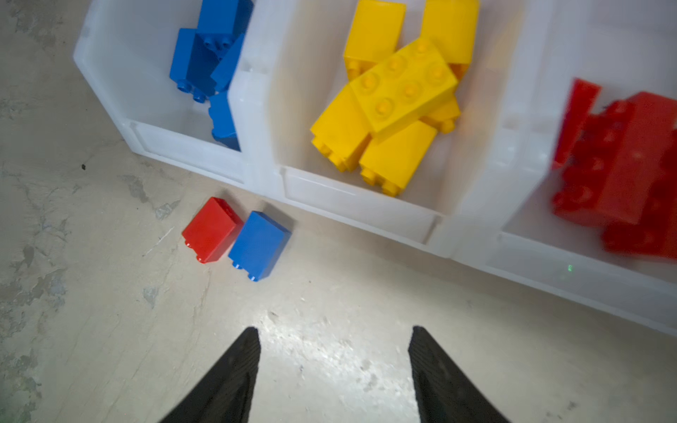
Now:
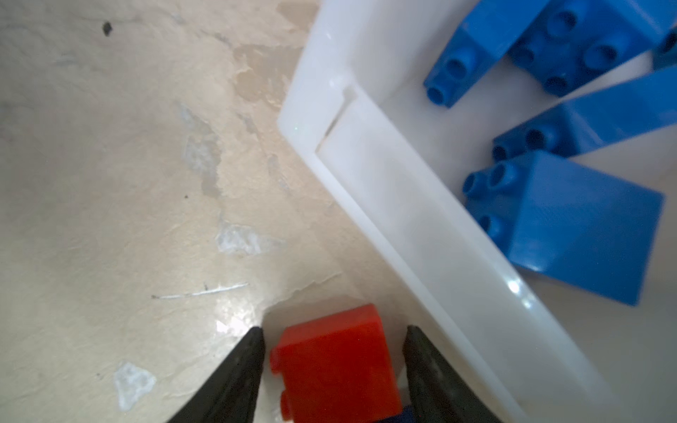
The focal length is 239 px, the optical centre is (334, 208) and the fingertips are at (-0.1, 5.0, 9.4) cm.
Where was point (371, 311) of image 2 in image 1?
[213, 199]
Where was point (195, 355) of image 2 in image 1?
[167, 268]
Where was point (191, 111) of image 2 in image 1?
[125, 175]
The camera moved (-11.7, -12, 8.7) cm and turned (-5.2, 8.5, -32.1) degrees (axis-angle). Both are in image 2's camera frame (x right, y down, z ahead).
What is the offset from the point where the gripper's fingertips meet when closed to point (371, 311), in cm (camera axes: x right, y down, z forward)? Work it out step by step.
In image 1: (213, 199)
Lens distortion: small
Without the rotation = (213, 199) rotated by (5.2, -8.5, 32.1) degrees = (196, 96)
Disparity in y = 96 - 311 = -215 px
Pixels from centre = 96 - 208 = -112 px
Depth = (focal length · move down - pixels from centre · move ahead) / disparity = (239 · (-12) - (-112) · 8.7) / (-215) = (-2868 - (-974.4)) / (-215) = -1893.6 / (-215) = 8.8 cm
Right of the camera ≈ 1.4 cm
Down from the camera ≈ 3.6 cm
Offset = (right, down, depth) - fingertips = (1.4, 3.6, 8.8) - (-0.1, 5.0, 9.4) = (1.5, -1.4, -0.6) cm
Between the fingers? maybe
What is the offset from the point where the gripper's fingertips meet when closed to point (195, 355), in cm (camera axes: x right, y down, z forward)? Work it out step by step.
In image 1: (167, 268)
Lens distortion: small
Without the rotation = (167, 268) rotated by (5.2, -8.5, 32.1) degrees = (108, 132)
Disparity in y = 132 - 355 = -223 px
Pixels from centre = 132 - 208 = -76 px
Depth = (focal length · move down - pixels from centre · move ahead) / disparity = (239 · (-12) - (-76) · 8.7) / (-223) = (-2868 - (-661.2)) / (-223) = -2206.8 / (-223) = 9.9 cm
Right of the camera ≈ -5.8 cm
Down from the camera ≈ 5.8 cm
Offset = (right, down, depth) - fingertips = (-5.8, 5.8, 9.9) - (-0.1, 5.0, 9.4) = (-5.7, 0.8, 0.5) cm
Between the fingers? no
